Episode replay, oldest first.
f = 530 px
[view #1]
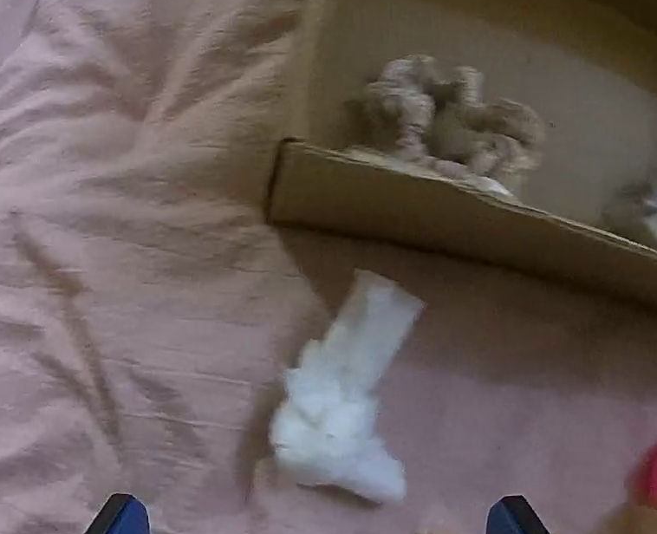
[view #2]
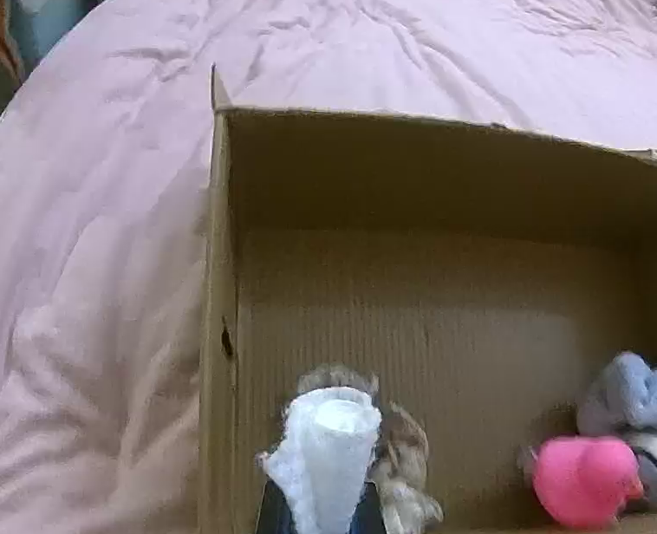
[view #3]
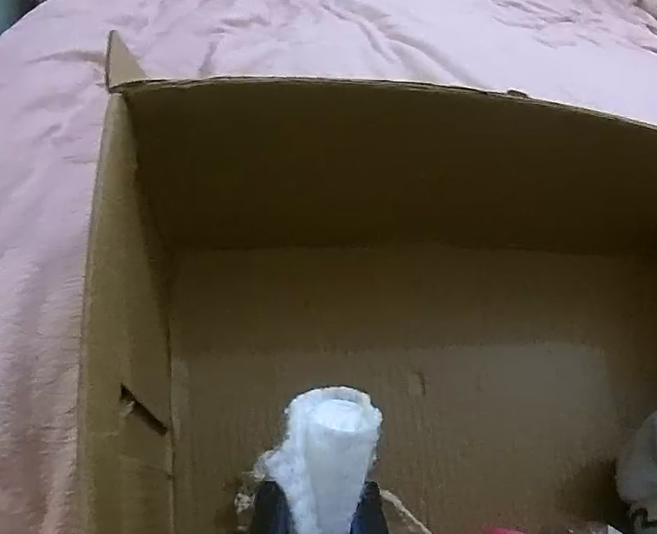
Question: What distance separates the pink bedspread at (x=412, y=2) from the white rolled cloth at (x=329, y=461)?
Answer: 37.6in

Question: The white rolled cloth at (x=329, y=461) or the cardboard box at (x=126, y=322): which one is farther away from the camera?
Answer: the cardboard box

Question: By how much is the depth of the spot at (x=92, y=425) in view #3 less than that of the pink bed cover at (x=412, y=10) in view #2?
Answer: 31.1in

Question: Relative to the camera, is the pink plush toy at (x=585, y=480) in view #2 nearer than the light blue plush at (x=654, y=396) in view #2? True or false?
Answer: true

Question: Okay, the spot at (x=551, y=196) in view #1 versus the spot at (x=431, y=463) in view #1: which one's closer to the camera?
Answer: the spot at (x=431, y=463) in view #1

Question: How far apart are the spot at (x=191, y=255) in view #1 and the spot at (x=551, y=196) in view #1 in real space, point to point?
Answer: 6.4in

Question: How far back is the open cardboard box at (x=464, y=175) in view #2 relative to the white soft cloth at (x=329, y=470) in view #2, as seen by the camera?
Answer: 6.9in

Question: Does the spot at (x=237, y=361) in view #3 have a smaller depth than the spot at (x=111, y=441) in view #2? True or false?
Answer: true

